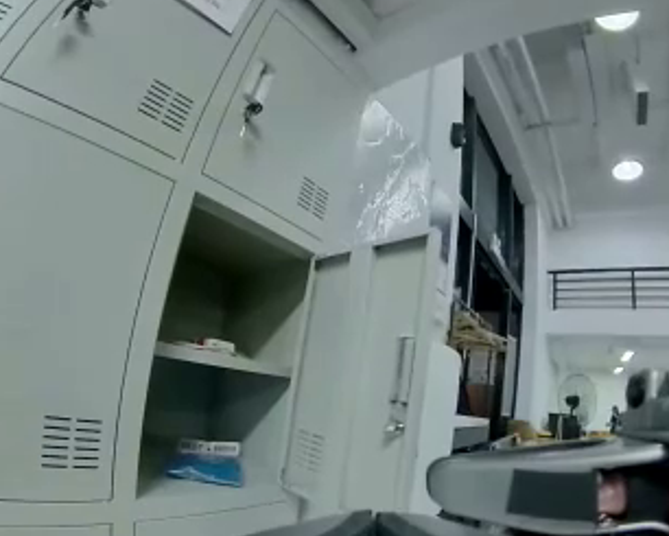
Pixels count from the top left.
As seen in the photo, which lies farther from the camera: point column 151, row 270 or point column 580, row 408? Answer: point column 580, row 408
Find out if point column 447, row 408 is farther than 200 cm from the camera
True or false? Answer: false
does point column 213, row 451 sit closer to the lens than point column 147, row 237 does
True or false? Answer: false
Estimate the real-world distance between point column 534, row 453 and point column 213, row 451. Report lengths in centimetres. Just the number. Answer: 65.8
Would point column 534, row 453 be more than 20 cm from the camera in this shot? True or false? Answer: false
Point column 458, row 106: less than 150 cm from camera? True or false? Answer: false
